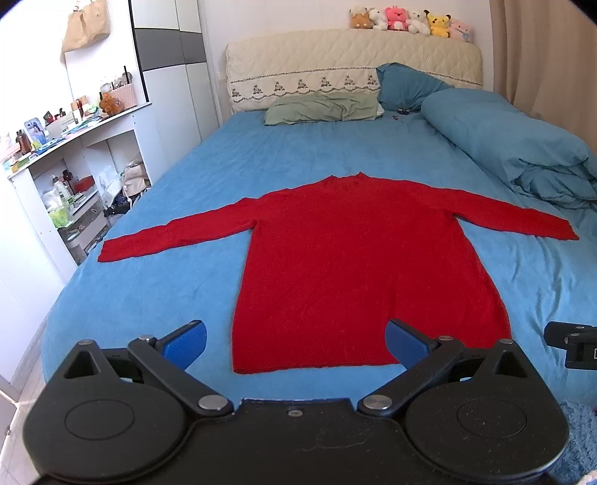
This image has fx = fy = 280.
Of the two, the surface at <472, 265> and the surface at <104, 182>, the one nearest the camera is the surface at <472, 265>.
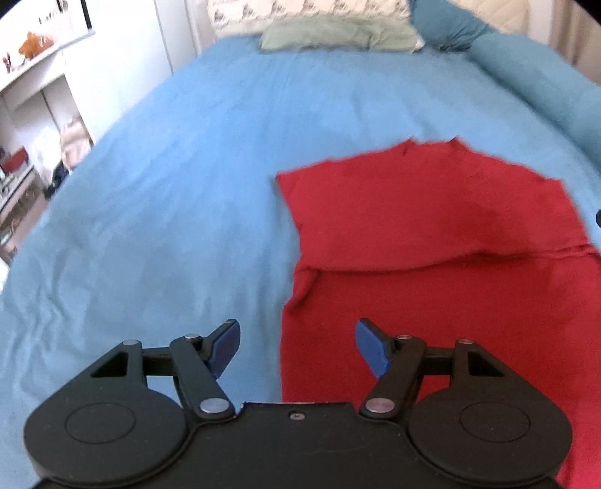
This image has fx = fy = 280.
Of the two, the surface at <447, 190> and the surface at <372, 115>, the one nearest the camera is the surface at <447, 190>.
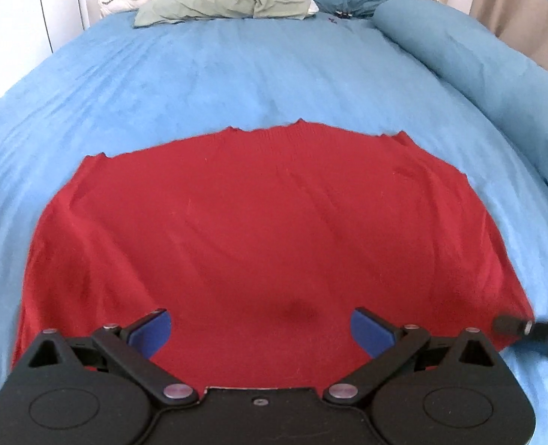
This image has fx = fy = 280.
Of the two, the surface at <400, 218> and the surface at <231, 92>, the one nearest the camera is the surface at <400, 218>.
